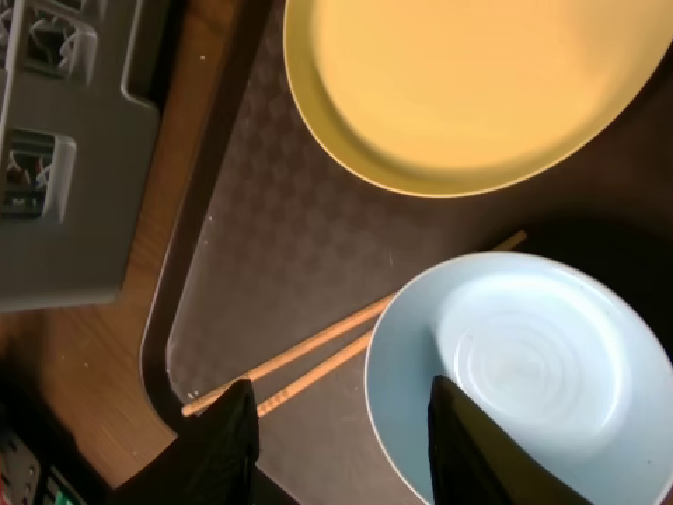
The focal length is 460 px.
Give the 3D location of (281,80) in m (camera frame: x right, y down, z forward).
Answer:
(-0.034, -0.106, 0.280)

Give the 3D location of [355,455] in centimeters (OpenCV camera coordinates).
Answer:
(1.1, 12.0, 27.0)

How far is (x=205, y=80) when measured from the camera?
0.312 m

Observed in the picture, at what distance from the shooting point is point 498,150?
220 mm

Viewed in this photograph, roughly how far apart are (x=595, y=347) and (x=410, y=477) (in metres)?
0.101

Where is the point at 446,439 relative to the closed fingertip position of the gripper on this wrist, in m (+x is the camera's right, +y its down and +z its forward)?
(0.020, -0.002, -0.016)

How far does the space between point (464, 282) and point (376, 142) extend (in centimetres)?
9.3

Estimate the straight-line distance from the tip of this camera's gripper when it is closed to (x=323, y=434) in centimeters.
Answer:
20.1

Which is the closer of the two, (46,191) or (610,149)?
(610,149)

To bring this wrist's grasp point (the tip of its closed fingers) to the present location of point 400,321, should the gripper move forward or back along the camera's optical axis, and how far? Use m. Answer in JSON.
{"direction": "forward", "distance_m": 0.116}

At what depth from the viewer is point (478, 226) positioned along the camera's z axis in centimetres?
22.8

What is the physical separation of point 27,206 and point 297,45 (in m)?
0.216

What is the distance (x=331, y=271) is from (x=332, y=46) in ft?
0.425

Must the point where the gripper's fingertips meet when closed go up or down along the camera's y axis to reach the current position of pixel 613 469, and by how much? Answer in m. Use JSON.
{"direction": "down", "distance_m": 0.053}

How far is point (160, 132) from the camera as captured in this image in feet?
1.100

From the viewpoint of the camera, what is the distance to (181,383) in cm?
33.8

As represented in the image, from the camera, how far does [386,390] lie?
215mm

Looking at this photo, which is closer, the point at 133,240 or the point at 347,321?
the point at 347,321

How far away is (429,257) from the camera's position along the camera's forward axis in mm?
242

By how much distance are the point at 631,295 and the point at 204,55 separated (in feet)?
0.957

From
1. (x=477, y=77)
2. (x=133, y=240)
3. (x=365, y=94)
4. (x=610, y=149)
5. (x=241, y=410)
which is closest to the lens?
(x=241, y=410)

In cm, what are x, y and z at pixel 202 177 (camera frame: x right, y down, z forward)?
(-9.2, -5.1, 31.1)

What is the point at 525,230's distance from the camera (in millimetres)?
218

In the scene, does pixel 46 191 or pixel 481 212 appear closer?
pixel 481 212

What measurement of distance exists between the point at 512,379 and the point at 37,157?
34.2cm

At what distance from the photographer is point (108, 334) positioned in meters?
0.378

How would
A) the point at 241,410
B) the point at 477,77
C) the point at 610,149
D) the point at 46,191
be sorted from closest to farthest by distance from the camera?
the point at 241,410 < the point at 610,149 < the point at 477,77 < the point at 46,191
